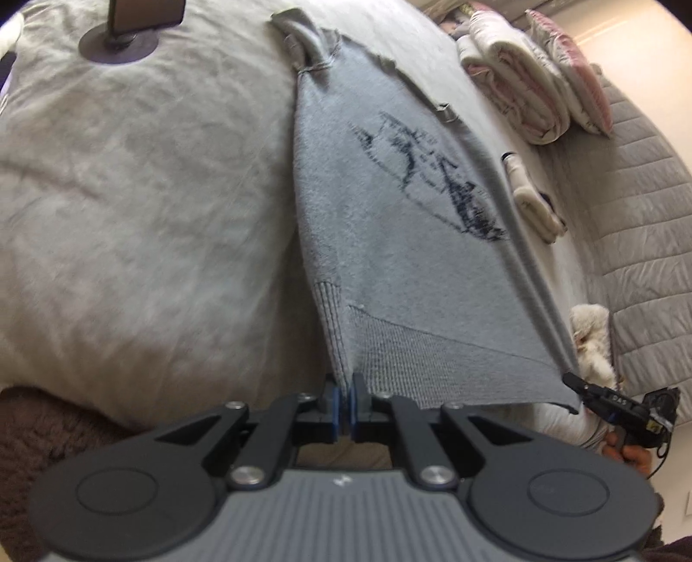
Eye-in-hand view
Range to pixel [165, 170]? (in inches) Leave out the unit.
7.0

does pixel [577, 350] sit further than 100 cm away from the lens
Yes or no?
no

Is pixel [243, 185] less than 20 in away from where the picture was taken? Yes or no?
yes

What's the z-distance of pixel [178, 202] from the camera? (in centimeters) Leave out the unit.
17.9

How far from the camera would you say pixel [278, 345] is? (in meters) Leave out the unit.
0.193

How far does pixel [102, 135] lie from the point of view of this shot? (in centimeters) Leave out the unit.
15.1

